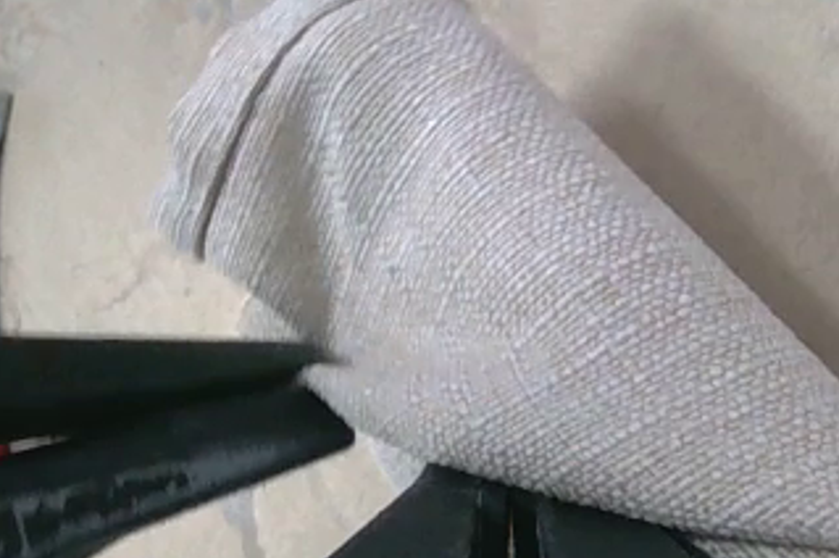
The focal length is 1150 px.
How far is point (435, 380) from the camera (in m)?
0.114
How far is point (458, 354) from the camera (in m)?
0.113
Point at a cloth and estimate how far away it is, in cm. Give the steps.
Location: (398, 190)
Endpoints: (501, 480), (714, 258)
Apparent size = √((714 - 501)² + (480 - 258)²) = 308 px
Physical size ≈ 3.1 cm
Distance from the camera = focal length × physical size / apparent size = 1150 × 3.1 / 308 = 11.6 cm
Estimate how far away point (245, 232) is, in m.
0.128
